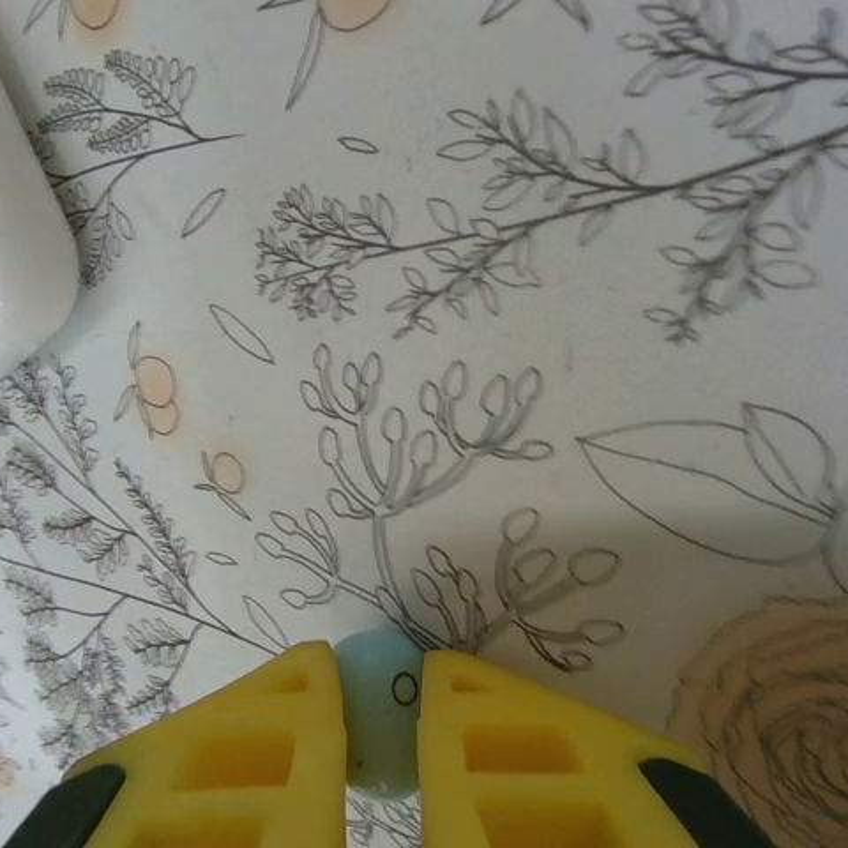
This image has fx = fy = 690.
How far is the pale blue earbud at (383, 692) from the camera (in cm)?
8.7
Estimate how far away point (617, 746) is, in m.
0.065
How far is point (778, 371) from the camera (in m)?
0.068
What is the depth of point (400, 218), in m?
0.086
